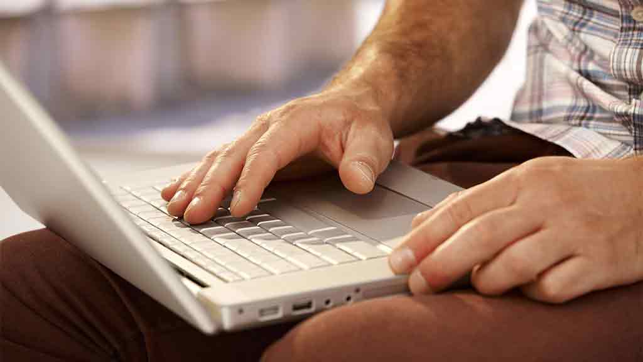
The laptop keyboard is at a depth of 96 cm.
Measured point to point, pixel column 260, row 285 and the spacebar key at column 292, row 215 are 15 cm apart.
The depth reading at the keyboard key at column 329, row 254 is 91 cm.
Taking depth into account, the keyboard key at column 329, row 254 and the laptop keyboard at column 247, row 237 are 7 cm apart.
